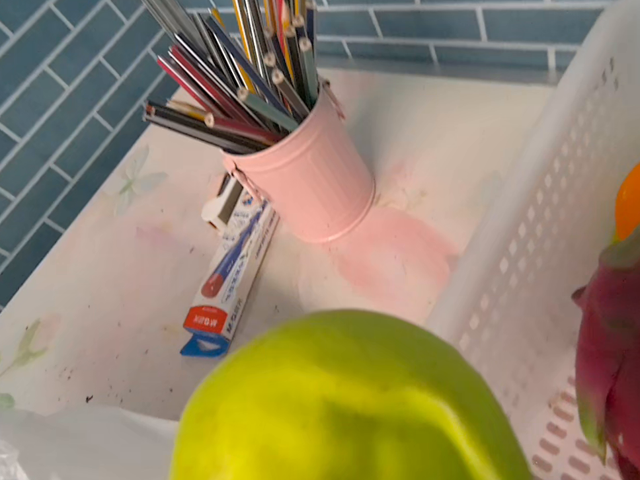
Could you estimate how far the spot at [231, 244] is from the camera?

43.2 cm

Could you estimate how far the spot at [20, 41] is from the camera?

58.1 cm

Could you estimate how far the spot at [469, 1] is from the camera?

39.5 cm

